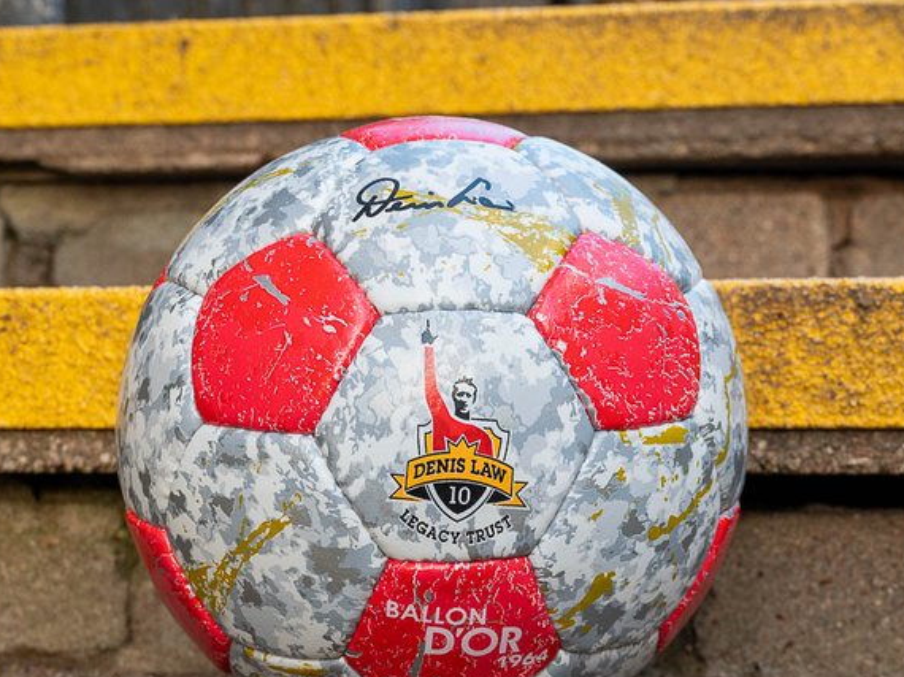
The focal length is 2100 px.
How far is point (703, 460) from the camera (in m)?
0.75
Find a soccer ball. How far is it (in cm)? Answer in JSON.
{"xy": [433, 433], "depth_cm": 70.3}
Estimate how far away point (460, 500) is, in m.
0.71
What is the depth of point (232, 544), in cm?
72.9
